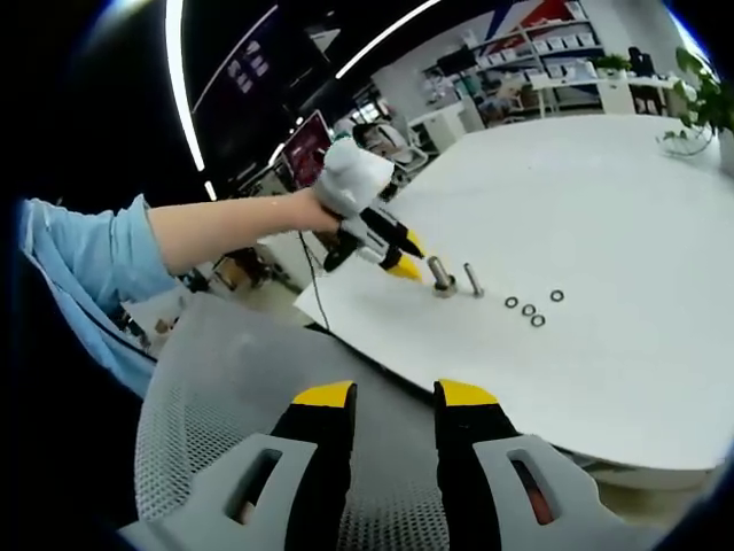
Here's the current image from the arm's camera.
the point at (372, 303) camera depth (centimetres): 46.1
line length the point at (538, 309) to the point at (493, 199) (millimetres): 330
